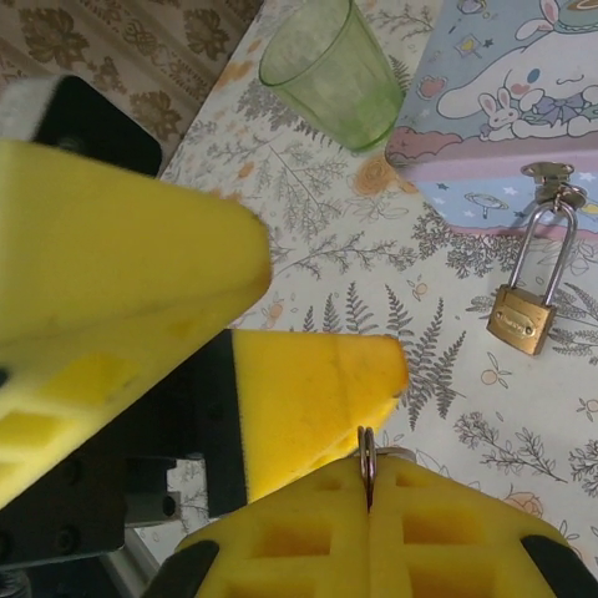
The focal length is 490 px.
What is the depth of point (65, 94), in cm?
13.6
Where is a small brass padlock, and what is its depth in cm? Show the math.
Pixel: (521, 320)
Edges: (516, 347), (559, 164)
Apparent size = √((559 - 516)² + (347 - 164)²) = 188 px
Real size ≈ 8.8 cm
Distance = focal length × real size / apparent size = 490 × 8.8 / 188 = 22.9 cm
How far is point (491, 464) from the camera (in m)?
0.235
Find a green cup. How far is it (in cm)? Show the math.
Pixel: (324, 62)
Edges: (302, 116), (373, 36)
Apparent size = √((373 - 302)² + (116 - 36)²) = 107 px
Real size ≈ 7.2 cm
Distance = focal length × real size / apparent size = 490 × 7.2 / 107 = 33.0 cm
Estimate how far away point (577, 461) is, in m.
0.214
